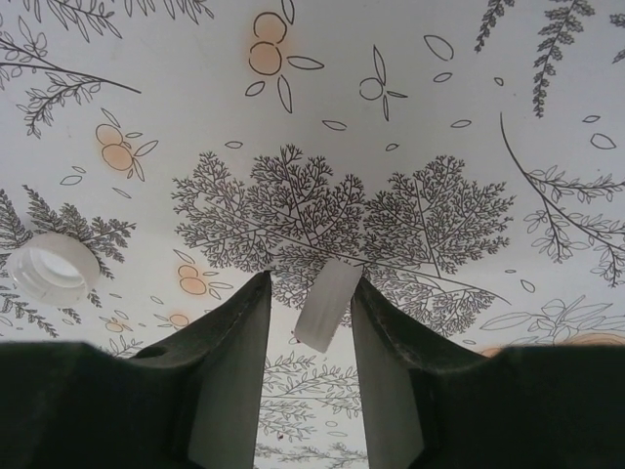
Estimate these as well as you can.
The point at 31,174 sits 13.6 centimeters from the camera.
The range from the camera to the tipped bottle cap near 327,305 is 13.7 centimeters.
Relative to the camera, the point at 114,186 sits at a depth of 13.6 centimeters.
